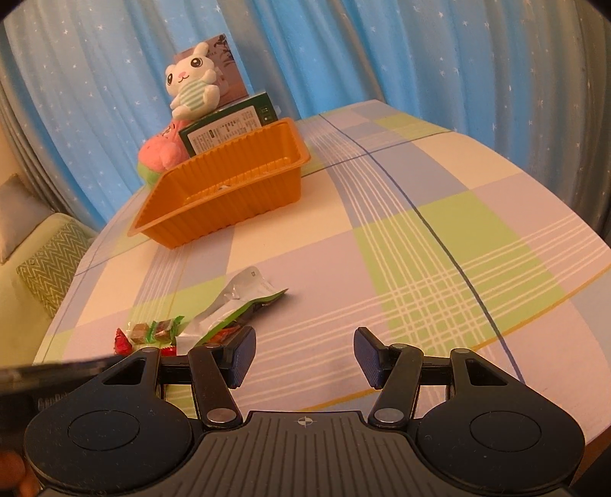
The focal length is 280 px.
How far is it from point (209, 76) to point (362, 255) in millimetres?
521

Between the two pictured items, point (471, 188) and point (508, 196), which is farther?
point (471, 188)

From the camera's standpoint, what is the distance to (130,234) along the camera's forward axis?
1.133 ft

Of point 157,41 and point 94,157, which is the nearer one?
point 157,41

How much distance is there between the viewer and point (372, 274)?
0.799 ft

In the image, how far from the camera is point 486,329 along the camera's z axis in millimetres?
168

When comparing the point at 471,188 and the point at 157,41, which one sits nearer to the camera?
the point at 471,188

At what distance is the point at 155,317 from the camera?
0.968 feet

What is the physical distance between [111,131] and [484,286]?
1.324 m

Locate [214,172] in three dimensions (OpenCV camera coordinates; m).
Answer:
(-0.168, -0.170, 0.496)

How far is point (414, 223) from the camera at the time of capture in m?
0.273

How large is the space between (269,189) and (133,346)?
0.250 m

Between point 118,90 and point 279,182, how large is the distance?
948 millimetres

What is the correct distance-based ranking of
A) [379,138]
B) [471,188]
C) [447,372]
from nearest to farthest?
[447,372], [471,188], [379,138]

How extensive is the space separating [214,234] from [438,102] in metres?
0.773

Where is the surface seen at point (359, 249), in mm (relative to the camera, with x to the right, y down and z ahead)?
(53, -15, 272)

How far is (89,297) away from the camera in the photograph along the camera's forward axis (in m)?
0.392

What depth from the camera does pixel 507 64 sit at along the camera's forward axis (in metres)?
0.554

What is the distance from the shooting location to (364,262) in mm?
257

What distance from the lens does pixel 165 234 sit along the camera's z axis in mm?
371

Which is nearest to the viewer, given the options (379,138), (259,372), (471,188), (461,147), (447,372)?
(447,372)

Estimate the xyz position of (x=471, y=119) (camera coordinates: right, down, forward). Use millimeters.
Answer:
(530, -460, 713)

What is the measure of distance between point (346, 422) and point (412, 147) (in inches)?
17.18
